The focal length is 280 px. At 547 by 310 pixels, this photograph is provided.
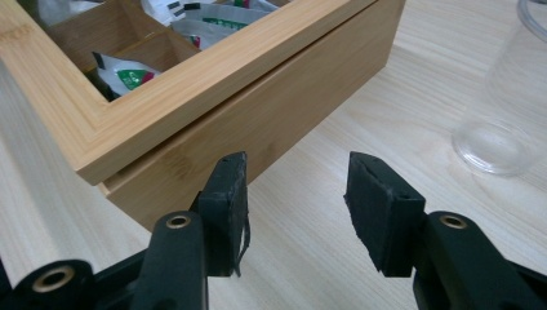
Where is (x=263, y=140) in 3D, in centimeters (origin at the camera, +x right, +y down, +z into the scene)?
(-0.6, -0.9, 17.4)

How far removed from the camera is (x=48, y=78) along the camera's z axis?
127mm

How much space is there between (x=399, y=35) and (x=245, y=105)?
0.704 ft

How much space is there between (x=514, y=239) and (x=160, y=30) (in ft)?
0.807

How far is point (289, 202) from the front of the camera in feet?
0.604

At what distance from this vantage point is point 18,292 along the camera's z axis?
0.163 ft

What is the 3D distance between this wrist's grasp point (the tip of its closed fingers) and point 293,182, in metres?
0.081

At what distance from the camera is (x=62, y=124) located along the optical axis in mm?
109

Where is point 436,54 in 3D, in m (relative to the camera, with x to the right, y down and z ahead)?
(0.151, -0.092, 0.256)

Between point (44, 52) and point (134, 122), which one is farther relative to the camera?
point (44, 52)

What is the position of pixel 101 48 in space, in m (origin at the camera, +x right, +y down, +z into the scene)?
(-0.133, -0.082, 0.215)

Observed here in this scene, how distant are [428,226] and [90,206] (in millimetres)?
208

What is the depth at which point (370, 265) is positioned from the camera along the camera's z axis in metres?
0.158

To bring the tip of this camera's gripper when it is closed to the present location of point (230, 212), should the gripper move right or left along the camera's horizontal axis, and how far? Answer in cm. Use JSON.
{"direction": "left", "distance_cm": 1.9}

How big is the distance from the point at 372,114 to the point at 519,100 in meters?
0.093

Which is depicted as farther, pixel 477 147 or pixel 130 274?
pixel 477 147

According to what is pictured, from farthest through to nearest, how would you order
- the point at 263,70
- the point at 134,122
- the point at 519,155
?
the point at 519,155 > the point at 263,70 > the point at 134,122

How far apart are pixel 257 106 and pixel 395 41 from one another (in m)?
0.195

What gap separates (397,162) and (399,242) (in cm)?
13.5

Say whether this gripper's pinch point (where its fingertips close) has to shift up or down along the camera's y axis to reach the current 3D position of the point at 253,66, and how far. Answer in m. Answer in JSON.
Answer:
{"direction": "up", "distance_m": 0.047}

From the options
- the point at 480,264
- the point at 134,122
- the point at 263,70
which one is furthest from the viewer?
the point at 263,70

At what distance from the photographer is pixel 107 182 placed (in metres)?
0.114

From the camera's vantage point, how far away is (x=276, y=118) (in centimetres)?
17.0

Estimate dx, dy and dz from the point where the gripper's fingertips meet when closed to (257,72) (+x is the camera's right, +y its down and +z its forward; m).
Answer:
(-0.016, -0.045, 0.021)

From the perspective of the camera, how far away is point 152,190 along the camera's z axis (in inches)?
5.06

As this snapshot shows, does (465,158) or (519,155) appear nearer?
(519,155)

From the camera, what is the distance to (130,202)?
4.82 inches
